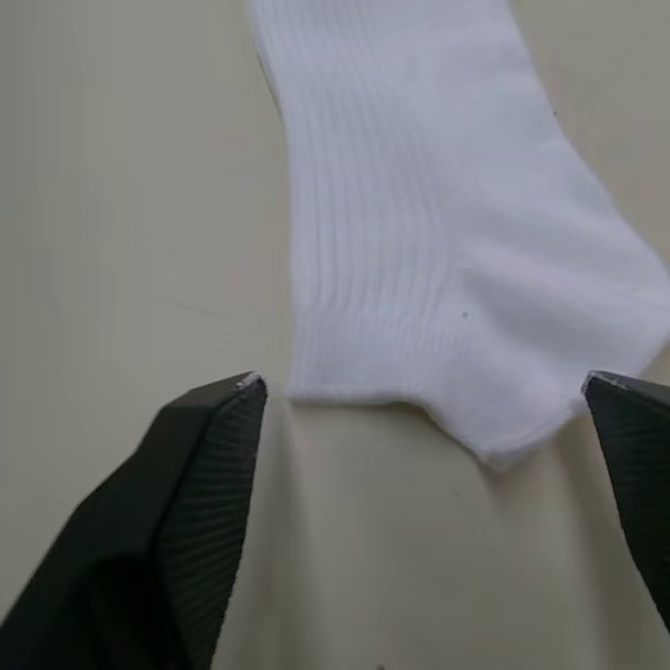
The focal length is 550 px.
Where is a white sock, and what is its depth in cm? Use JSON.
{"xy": [472, 272], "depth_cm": 12.2}
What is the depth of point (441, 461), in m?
0.110
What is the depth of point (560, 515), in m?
0.109
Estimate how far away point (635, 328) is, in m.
0.118
